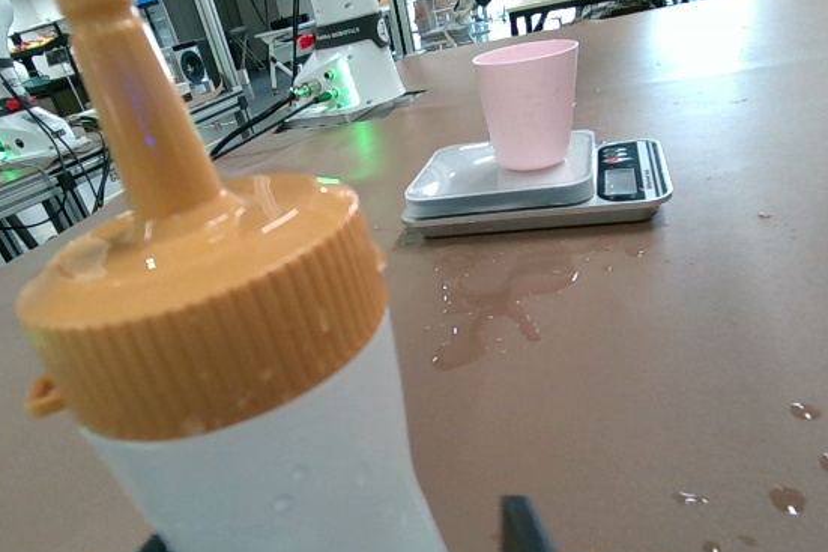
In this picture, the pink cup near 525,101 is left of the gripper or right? Right, judging by the image.
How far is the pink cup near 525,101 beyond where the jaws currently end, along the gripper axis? Still 276 mm.
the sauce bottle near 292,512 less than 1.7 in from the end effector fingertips no
